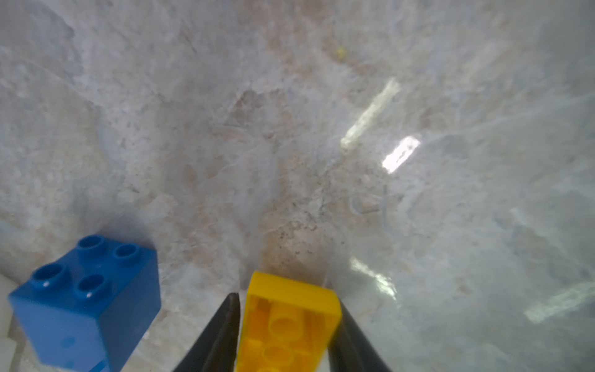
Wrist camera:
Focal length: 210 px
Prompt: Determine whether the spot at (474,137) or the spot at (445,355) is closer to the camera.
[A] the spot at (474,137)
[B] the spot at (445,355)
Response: A

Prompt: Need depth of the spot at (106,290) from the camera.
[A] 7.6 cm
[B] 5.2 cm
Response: A

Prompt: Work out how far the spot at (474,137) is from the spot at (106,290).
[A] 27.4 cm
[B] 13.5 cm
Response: B

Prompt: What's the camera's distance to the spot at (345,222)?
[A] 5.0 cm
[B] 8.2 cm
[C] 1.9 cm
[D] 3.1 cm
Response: B

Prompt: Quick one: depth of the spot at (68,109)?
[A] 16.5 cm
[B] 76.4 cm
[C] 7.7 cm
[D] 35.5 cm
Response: C

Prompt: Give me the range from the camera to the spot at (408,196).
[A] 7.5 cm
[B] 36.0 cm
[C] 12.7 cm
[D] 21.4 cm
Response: A

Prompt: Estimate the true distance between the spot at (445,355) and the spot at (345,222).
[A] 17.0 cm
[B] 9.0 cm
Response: B

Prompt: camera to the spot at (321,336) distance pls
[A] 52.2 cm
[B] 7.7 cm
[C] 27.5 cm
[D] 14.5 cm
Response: B

